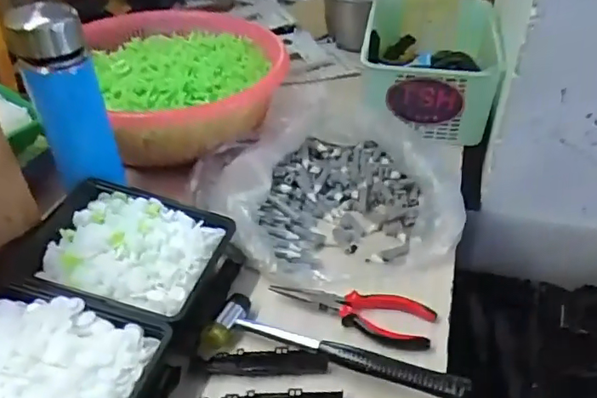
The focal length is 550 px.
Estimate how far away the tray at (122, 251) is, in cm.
52.9
